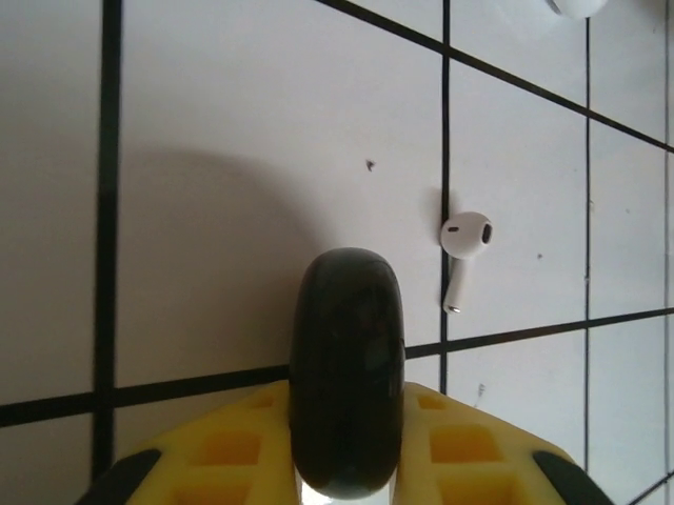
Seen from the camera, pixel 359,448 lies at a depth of 6.6 cm.
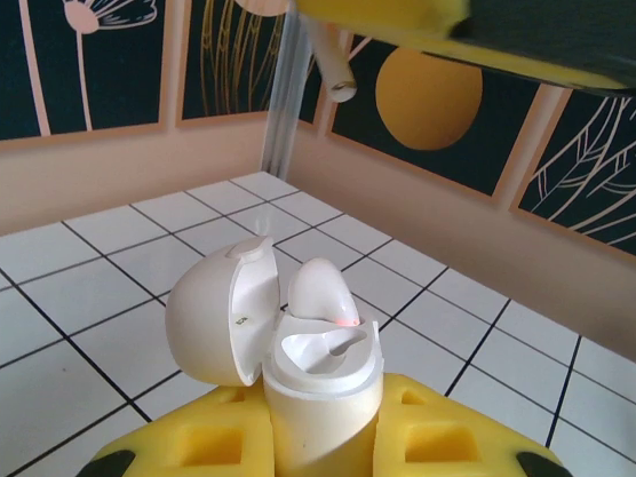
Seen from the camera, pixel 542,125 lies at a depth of 64.4 cm.
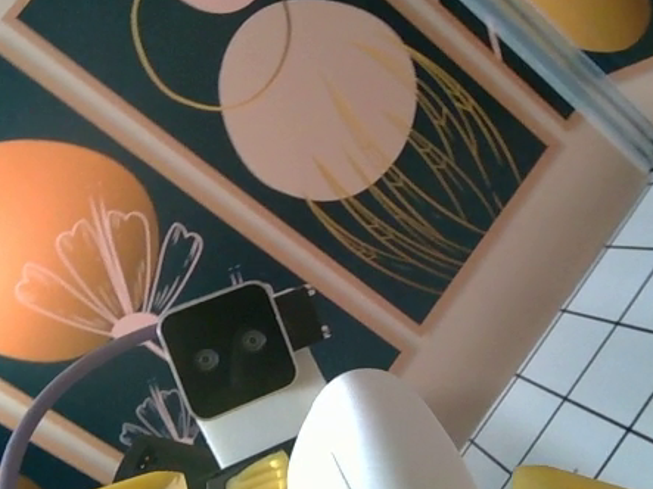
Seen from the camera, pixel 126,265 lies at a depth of 70.3 cm.
